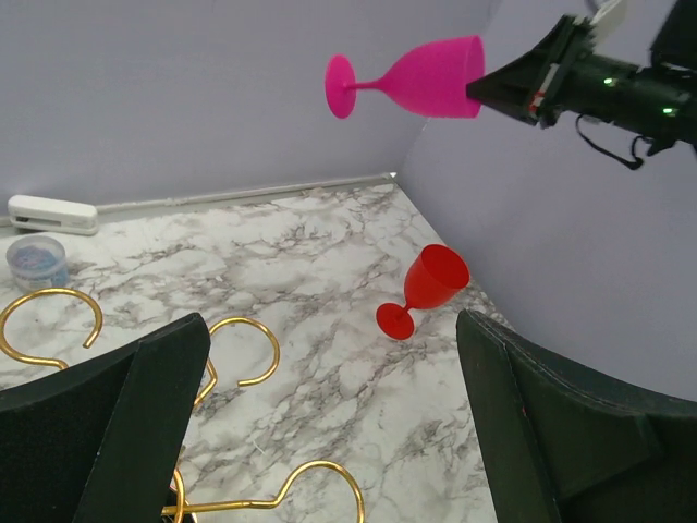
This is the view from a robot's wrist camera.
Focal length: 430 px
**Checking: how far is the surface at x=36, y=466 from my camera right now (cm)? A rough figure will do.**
~7 cm

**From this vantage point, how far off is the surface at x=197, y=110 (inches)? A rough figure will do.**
~25 in

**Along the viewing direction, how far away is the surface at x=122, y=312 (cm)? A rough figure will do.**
~57 cm

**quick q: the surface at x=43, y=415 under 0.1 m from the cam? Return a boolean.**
True

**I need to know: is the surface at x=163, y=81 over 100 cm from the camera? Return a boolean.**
False

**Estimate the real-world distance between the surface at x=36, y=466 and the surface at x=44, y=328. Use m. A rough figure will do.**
~0.56 m

